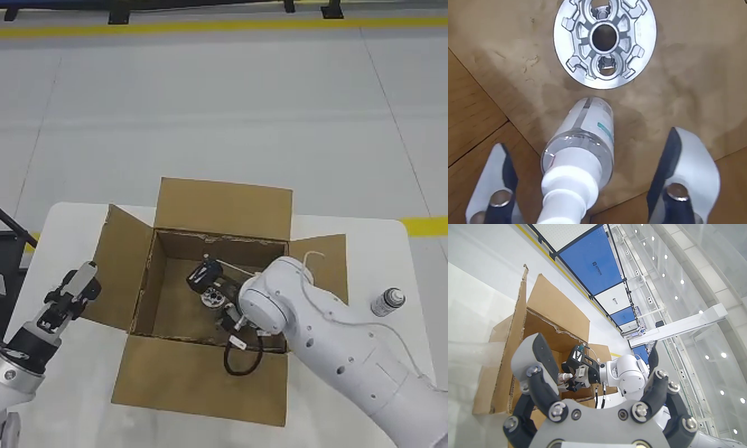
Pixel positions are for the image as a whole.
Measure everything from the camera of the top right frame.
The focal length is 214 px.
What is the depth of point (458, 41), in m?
0.182
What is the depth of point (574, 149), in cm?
10.1
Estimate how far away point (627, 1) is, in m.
0.151
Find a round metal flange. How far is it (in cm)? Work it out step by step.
Position in the image: (604, 31)
Edges: (553, 33), (656, 33)
Apparent size = 656 − 553 = 103 px
True size ≈ 7.8 cm
Distance from the camera = focal length × true size / apparent size = 214 × 7.8 / 103 = 16.2 cm
